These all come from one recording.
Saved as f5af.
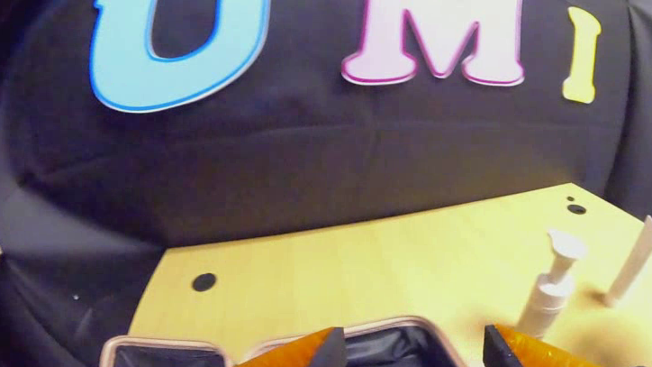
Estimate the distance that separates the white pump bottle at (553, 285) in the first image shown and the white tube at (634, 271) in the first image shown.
My estimate is 18.6 cm.
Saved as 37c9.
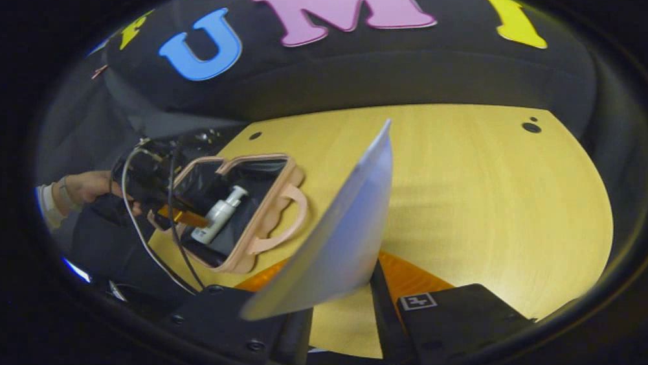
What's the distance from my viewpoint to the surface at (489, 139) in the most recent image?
Estimated at 30.0 cm.
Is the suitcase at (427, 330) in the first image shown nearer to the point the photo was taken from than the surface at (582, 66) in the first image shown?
yes
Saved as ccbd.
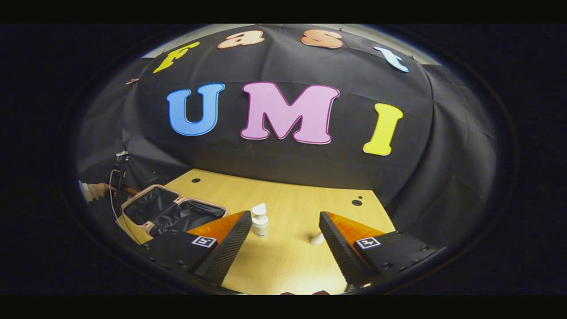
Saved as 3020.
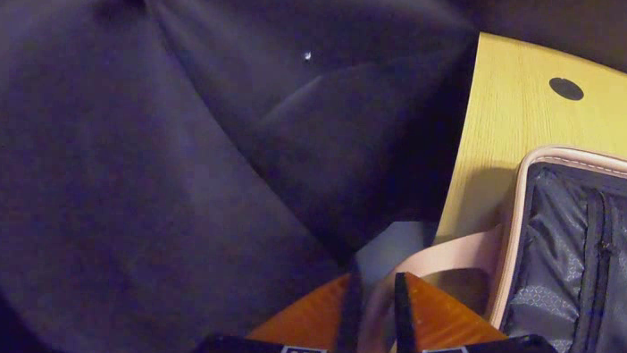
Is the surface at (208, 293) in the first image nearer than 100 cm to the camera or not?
yes
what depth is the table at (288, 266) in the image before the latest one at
Estimated at 28.7 cm.
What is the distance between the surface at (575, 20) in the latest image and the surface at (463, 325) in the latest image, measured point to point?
They're about 46.7 cm apart.
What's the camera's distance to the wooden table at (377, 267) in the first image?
It's 48.4 cm away.
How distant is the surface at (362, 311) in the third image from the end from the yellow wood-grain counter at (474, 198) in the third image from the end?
approx 25.1 cm
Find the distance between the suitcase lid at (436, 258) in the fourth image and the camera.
The depth is 16.1 cm.
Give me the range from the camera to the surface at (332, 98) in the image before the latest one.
That's 42.3 cm.
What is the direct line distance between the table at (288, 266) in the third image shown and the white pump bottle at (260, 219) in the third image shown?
I get 19.1 cm.
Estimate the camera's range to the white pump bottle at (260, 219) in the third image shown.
Close to 33.2 cm.
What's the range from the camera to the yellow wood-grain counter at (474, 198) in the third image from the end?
I'd say 23.7 cm.
